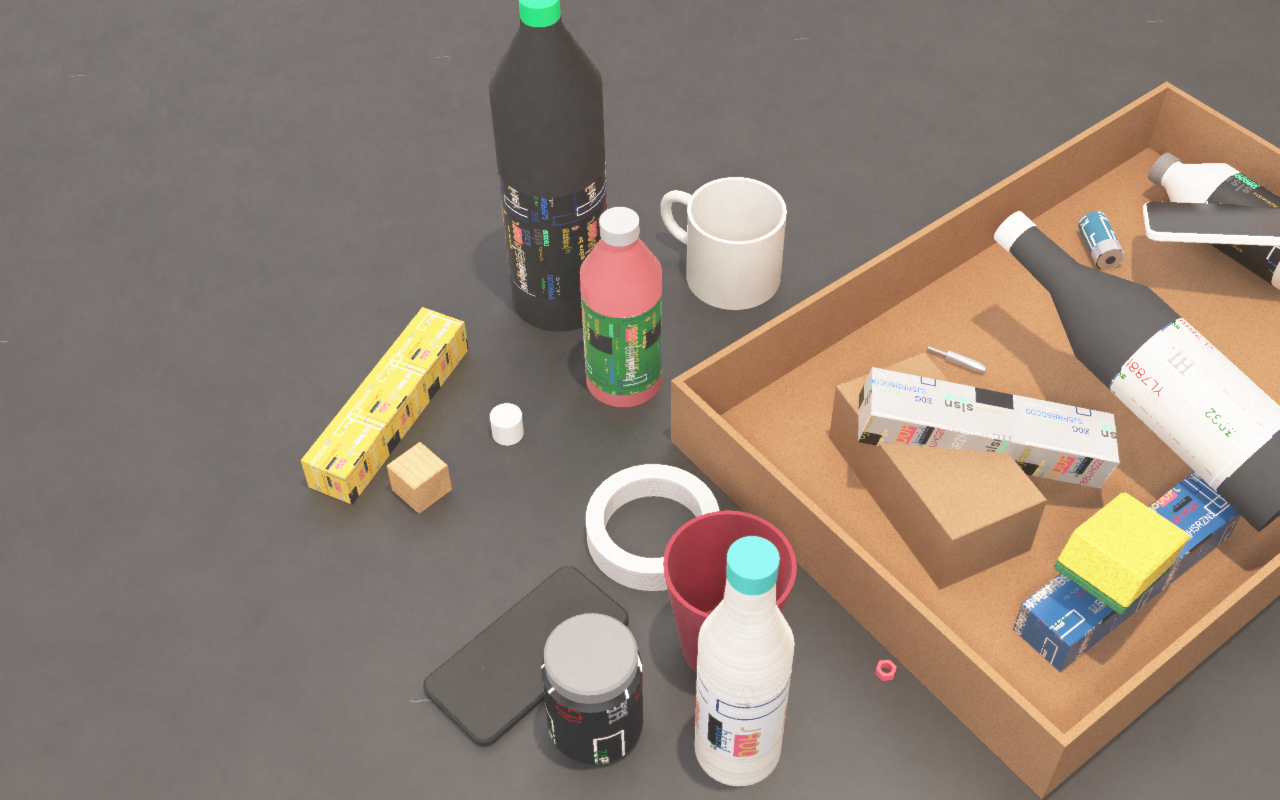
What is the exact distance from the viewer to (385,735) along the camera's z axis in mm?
1026

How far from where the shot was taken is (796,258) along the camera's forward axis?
1334 mm

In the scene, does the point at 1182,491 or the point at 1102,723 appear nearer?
the point at 1102,723

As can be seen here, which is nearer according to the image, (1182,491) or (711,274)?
(1182,491)

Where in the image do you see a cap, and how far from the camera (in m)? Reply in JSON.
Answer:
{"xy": [506, 424], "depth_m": 1.180}

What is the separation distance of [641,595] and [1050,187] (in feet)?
1.85

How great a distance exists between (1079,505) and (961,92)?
525mm

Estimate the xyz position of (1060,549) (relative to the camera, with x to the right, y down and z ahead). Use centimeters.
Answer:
(32.2, 11.4, 111.9)

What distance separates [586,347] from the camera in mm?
1193

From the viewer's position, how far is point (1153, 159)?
1413mm

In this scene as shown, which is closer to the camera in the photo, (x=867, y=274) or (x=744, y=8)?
(x=867, y=274)

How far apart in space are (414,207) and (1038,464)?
2.070ft

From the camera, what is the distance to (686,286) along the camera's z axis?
1.31 meters

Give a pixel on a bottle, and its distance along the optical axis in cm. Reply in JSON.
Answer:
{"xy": [622, 313], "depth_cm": 113.5}

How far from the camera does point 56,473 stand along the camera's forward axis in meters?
1.18

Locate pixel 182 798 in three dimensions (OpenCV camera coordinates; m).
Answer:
(-0.312, 0.272, 0.997)

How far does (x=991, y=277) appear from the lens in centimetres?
131.1

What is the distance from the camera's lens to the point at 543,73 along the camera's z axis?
1.09 metres

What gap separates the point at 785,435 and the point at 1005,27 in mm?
624
